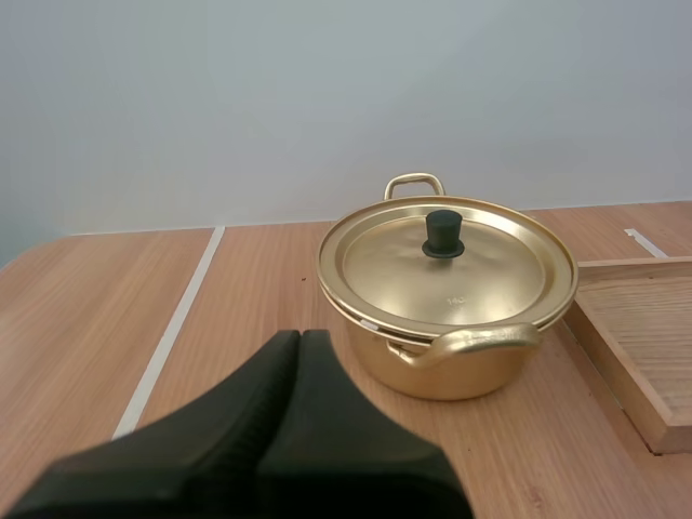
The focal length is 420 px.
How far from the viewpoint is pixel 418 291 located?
256mm

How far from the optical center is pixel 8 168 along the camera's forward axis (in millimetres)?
453

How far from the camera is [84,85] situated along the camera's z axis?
1.344 feet

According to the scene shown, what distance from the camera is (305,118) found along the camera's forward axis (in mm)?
434

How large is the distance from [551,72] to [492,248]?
0.785 ft

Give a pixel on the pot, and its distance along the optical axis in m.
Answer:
(465, 374), 0.246 m

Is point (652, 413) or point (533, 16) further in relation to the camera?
point (533, 16)

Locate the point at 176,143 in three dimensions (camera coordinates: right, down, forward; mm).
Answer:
(-188, -122, 444)

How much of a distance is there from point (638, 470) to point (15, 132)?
0.600 m

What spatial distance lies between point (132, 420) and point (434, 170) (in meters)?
0.368

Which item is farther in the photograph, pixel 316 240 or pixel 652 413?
pixel 316 240

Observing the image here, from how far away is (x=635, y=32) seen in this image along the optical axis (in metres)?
0.399

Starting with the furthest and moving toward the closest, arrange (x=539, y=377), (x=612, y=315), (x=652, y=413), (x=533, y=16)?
(x=533, y=16) > (x=612, y=315) > (x=539, y=377) > (x=652, y=413)

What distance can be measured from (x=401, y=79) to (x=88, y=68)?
304mm

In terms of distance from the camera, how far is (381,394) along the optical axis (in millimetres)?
282

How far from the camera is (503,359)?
240mm

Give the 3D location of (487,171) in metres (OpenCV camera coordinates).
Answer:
(0.149, -0.098, 0.471)

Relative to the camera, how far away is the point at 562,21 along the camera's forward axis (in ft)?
1.286
